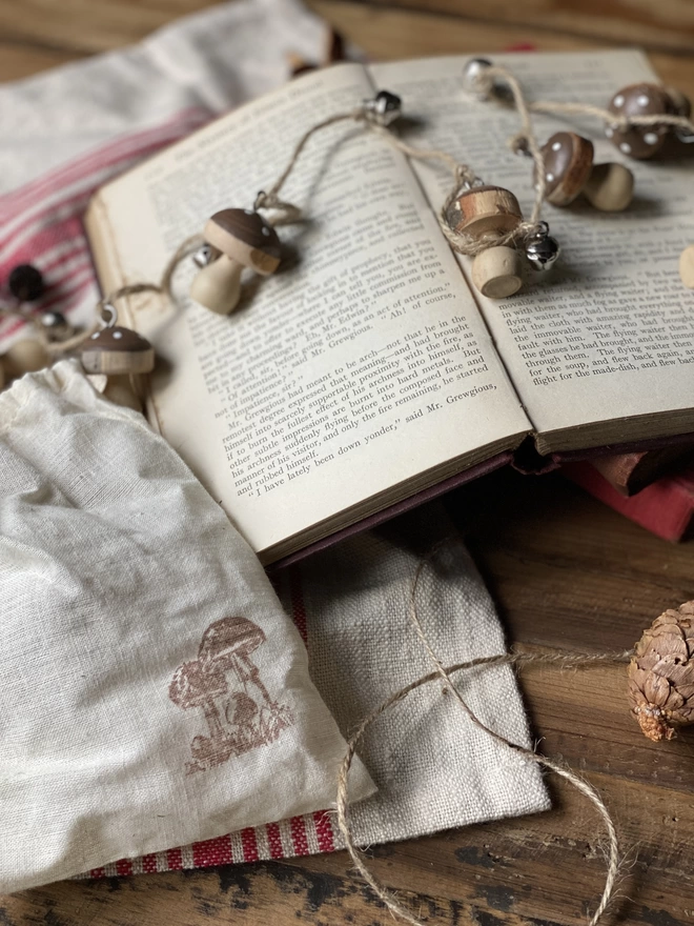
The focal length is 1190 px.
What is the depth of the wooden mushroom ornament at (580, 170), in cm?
43.1
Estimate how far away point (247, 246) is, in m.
0.43
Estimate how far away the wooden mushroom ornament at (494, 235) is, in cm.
40.4
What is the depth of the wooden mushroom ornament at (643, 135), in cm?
45.6
